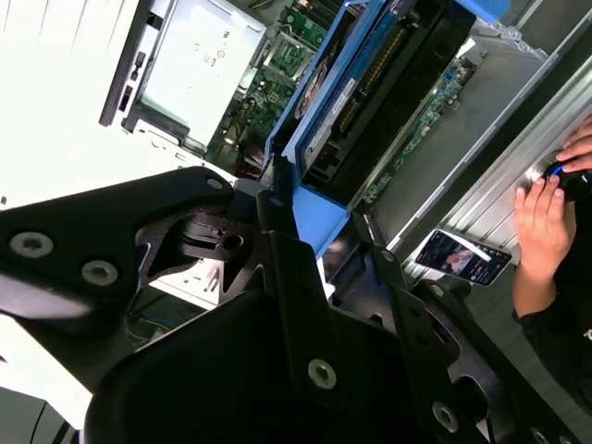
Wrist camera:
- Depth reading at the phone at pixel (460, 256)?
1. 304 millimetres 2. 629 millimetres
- 2
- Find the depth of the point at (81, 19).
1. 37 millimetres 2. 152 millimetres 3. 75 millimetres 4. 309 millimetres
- 4
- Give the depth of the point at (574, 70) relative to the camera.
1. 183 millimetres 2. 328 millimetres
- 2
